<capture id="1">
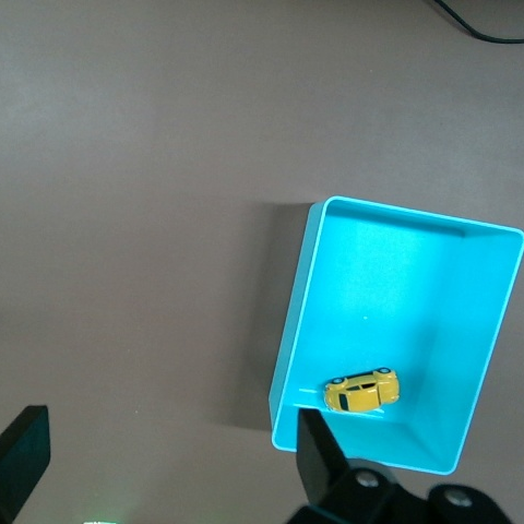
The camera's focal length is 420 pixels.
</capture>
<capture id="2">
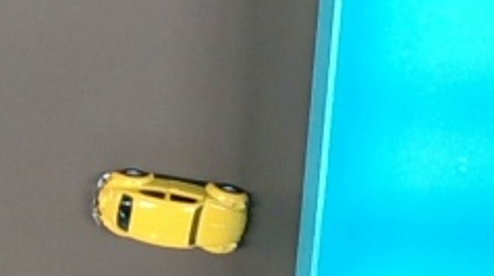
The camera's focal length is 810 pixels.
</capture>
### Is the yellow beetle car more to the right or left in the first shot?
Right.

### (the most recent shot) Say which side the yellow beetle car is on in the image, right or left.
Left.

